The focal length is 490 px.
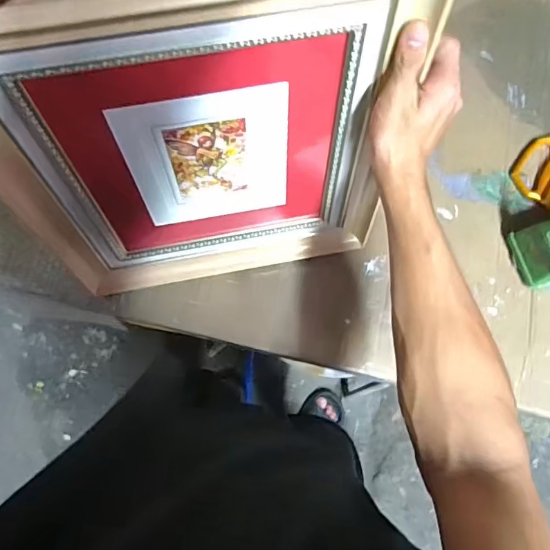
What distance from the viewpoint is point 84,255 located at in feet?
1.828

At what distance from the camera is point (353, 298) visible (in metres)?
0.640

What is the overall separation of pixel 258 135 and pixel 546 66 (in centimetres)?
56.4

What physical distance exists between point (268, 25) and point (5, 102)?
0.634 feet

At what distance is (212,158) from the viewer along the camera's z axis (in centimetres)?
45.1

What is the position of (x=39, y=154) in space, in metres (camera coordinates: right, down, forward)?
(-0.193, -0.100, 0.390)

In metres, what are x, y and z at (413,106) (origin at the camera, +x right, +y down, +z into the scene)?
(0.104, -0.128, 0.358)

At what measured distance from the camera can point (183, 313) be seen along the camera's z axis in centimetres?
63.7

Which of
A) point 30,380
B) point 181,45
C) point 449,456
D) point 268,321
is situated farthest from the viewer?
point 30,380

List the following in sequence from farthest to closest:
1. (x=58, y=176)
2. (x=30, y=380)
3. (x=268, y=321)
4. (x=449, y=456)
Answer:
(x=30, y=380)
(x=268, y=321)
(x=58, y=176)
(x=449, y=456)

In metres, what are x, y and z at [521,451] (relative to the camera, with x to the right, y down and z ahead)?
(0.166, 0.117, 0.339)

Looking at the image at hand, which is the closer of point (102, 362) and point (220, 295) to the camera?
point (220, 295)

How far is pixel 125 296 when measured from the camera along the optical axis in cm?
63.5

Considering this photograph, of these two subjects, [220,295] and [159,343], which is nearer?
[220,295]

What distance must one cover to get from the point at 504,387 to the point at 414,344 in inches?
2.64

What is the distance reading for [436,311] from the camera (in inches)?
14.42

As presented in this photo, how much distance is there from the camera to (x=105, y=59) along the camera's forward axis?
1.038ft

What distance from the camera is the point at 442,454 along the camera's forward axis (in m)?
0.354

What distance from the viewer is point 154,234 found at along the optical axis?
0.558 meters

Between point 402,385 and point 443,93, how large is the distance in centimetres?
22.5

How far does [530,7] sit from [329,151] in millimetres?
559

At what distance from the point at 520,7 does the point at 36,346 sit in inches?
56.20

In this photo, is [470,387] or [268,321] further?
[268,321]
